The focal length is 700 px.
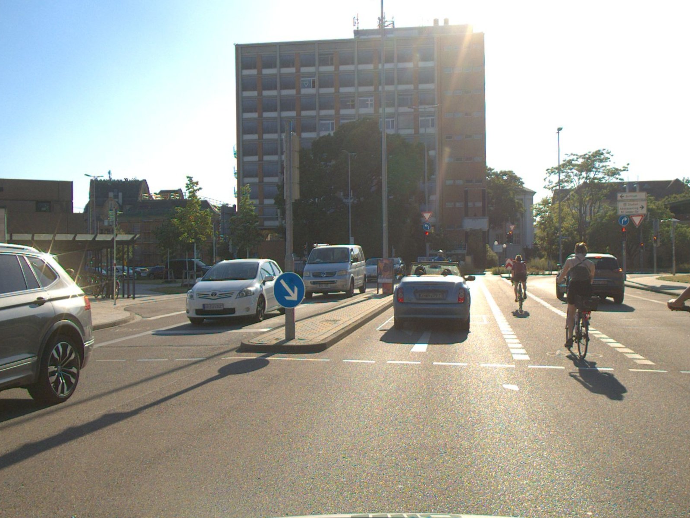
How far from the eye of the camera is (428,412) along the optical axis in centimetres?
702

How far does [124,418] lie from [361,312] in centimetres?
1096

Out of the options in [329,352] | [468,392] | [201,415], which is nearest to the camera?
[201,415]

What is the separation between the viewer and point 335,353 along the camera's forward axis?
11.2 m

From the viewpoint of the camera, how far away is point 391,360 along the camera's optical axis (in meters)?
10.3

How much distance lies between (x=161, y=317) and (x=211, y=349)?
26.9ft

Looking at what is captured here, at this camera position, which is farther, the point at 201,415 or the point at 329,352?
the point at 329,352

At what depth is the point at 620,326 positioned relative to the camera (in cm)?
1550

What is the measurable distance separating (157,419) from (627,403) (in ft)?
15.9

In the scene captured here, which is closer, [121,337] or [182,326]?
[121,337]

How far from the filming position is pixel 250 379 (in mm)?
8898

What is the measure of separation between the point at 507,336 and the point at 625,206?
32.5 m

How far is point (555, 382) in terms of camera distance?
8.62m

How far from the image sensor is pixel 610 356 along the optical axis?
1075cm

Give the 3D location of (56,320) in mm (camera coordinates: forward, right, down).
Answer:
(7557, -3080, 622)

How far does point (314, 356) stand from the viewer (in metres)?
11.1

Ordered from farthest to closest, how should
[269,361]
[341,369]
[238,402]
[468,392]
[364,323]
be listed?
[364,323]
[269,361]
[341,369]
[468,392]
[238,402]

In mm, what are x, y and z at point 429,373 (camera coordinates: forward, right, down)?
(9442, 1151, 1477)

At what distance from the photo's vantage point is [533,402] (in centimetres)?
746

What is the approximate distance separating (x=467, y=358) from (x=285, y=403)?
401 cm

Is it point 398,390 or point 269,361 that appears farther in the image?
point 269,361

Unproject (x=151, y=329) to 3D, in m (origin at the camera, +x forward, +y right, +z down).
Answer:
(16.24, -4.46, 1.55)

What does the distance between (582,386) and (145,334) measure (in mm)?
9852
